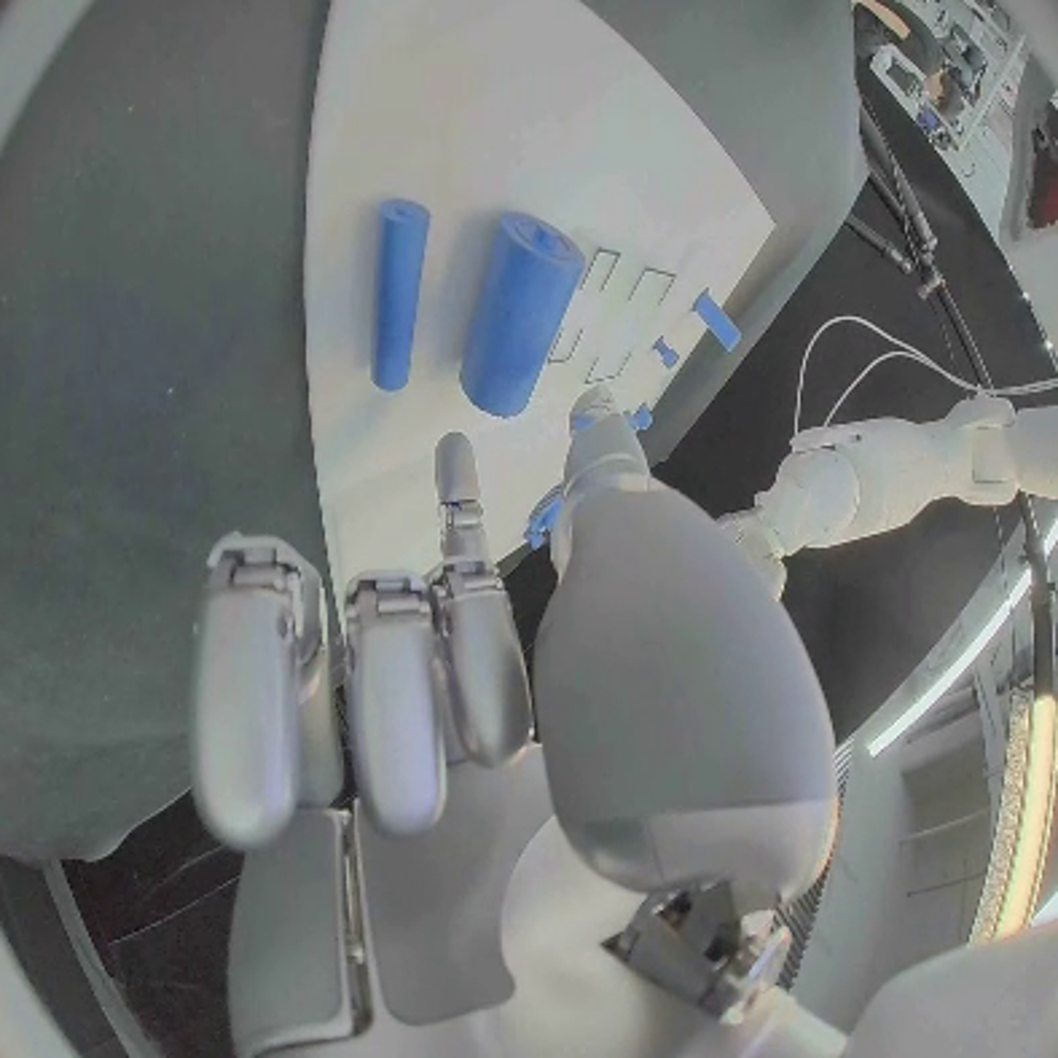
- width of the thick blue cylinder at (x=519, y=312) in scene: 3.0 centimetres.
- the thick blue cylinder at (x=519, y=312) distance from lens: 11.2 centimetres.
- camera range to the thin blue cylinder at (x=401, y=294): 9.0 centimetres.
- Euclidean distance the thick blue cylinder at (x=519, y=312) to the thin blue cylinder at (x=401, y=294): 3.9 centimetres.
